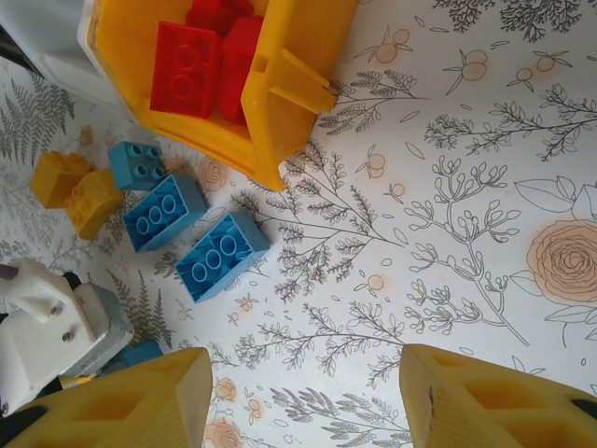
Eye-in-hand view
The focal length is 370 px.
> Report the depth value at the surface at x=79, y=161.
Somewhere near 0.327 metres.
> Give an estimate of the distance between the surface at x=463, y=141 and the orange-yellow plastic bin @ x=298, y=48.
Roughly 0.095 metres.
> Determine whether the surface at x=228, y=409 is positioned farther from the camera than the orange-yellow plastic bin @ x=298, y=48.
yes
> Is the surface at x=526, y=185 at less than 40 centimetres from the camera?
yes
